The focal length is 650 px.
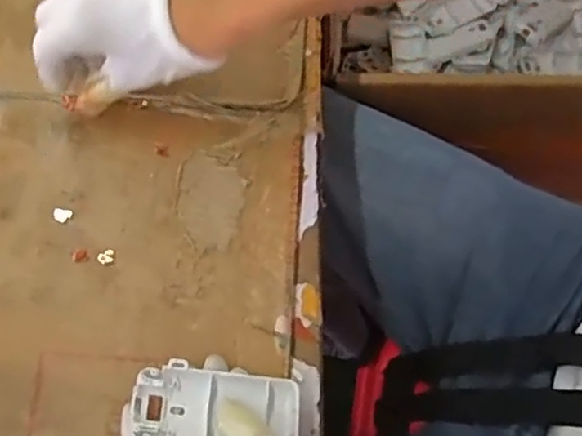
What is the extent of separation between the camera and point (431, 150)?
0.575m

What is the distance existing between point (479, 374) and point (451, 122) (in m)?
0.253

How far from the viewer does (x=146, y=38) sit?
36.9 centimetres

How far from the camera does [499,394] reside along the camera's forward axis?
0.507m

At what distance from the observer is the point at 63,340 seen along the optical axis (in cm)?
40.3

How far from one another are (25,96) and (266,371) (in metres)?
0.259

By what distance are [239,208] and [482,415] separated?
0.817ft

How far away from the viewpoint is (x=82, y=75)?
0.410 m

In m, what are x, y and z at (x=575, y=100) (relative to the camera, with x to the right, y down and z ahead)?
(0.255, -0.107, 0.621)

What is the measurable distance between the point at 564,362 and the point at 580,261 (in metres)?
0.093

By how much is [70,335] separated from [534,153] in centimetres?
55.4

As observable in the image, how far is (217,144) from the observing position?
1.485 feet

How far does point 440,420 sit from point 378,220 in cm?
16.9

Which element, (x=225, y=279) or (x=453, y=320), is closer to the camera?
(x=225, y=279)

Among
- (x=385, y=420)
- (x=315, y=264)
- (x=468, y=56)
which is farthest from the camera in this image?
(x=468, y=56)

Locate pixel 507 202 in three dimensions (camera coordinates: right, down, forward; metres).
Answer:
(0.177, -0.012, 0.561)

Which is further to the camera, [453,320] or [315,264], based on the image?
[453,320]

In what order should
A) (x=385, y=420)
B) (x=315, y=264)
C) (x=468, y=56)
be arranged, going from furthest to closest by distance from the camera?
(x=468, y=56) → (x=385, y=420) → (x=315, y=264)

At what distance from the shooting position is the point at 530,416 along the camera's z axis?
489 mm

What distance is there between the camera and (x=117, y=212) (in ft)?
1.423

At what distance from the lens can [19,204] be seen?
428 millimetres

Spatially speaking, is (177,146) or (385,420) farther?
(385,420)

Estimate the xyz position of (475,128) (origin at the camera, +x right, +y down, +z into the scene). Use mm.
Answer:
(184, -90, 682)
